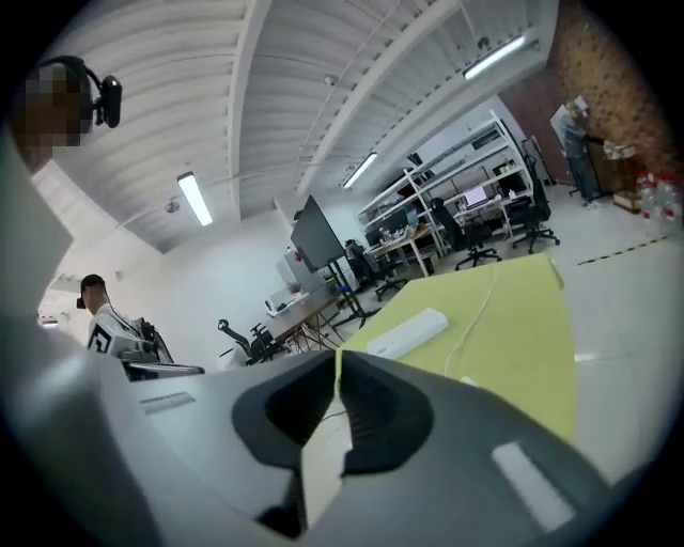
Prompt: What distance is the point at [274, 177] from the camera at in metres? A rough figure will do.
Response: ~2.6 meters

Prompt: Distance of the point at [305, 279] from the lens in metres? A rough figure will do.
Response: ~2.9 meters

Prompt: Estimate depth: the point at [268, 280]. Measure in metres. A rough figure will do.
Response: ~3.1 meters

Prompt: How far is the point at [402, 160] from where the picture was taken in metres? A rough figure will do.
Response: ~3.8 meters

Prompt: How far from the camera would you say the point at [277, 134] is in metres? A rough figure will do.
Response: ~1.7 meters

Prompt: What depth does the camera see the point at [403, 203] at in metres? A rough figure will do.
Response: ~3.3 meters

